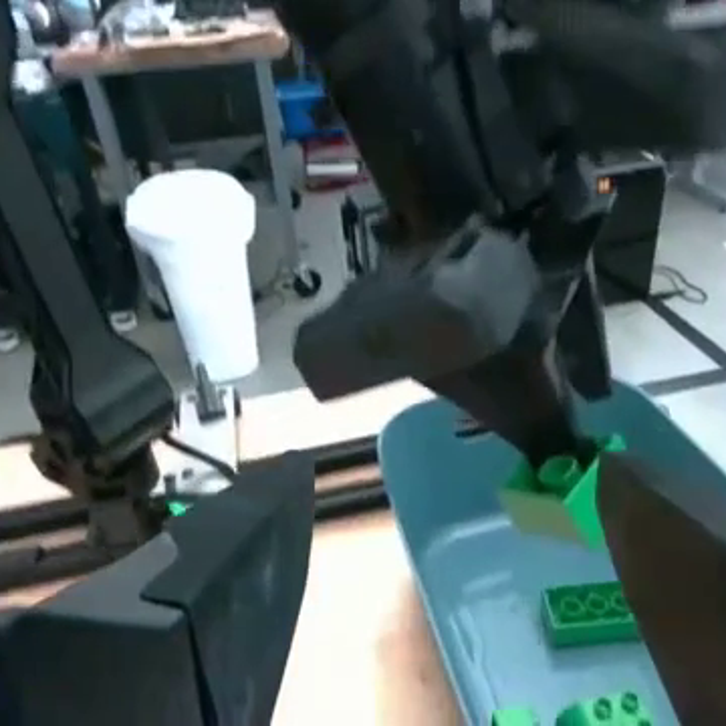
> Would going 0.1 m forward leave the gripper's fingertips short of the teal plastic bin seen at (487,567)? True or false?
True.
> In the camera image, which side of the gripper is the teal plastic bin seen at (487,567) on: left or right?
Right.
> If we moved the green block seen at (585,612) instead of the camera, which way sideways would it need to go to be horizontally centred in the photo?
Left.
> Would advancing the gripper 0.13 m along its pointing direction leave the fingertips short of the point level with the green block seen at (585,612)? True or false?
True.
